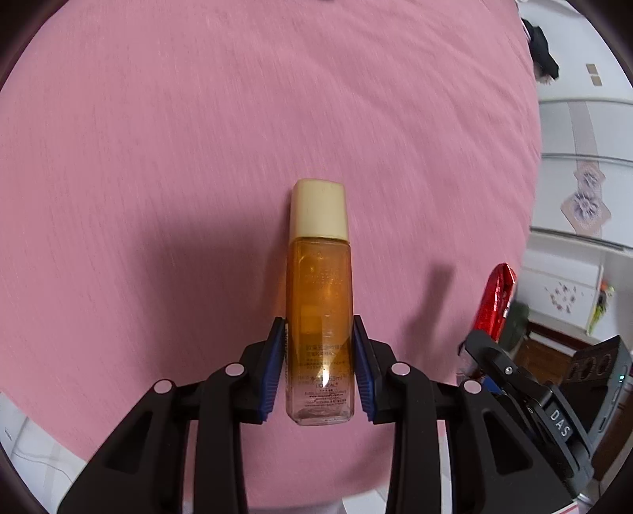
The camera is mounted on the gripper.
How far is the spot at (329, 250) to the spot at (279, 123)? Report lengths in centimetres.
8.3
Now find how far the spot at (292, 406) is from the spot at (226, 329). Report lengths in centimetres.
6.7
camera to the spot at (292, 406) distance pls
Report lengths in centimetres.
9.1
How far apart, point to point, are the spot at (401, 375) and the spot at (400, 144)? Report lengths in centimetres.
15.7
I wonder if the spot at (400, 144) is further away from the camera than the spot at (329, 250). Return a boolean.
True
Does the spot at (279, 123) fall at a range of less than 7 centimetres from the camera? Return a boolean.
False
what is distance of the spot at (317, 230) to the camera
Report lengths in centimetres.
10.9
